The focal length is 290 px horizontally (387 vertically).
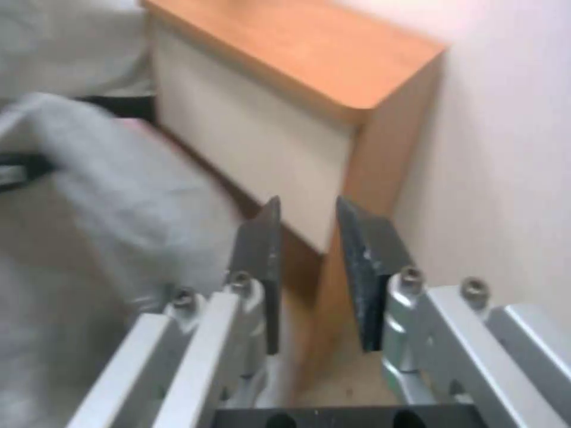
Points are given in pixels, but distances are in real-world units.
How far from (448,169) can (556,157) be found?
158 millimetres

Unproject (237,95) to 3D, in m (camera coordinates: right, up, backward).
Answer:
(-0.068, 0.123, -0.398)

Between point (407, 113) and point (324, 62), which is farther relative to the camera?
point (407, 113)

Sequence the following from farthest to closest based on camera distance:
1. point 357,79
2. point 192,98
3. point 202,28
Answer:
point 192,98 > point 202,28 > point 357,79

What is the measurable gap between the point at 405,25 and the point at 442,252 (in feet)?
1.21

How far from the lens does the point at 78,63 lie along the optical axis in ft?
1.53

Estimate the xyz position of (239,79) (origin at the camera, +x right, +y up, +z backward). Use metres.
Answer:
(-0.061, 0.134, -0.384)

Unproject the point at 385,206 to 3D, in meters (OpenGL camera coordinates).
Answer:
(0.188, 0.010, -0.543)

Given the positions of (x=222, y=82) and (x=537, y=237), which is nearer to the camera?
(x=222, y=82)

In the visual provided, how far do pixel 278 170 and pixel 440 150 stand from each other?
1.189 feet

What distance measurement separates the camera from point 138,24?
499 millimetres

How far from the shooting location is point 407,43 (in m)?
0.47

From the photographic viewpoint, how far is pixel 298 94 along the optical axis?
1.040 feet

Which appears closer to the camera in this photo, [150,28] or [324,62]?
[324,62]

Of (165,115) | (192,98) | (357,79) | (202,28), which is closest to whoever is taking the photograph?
(357,79)

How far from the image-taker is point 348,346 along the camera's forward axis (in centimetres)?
64.0

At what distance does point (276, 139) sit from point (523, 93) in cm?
41.1

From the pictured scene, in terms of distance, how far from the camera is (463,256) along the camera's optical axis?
616mm

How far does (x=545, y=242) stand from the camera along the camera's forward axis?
0.52 m

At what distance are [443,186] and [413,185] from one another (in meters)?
0.06

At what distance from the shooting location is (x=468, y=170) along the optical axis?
1.805 feet

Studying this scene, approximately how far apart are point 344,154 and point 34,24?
1.358 ft

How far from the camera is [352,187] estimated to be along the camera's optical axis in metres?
0.34
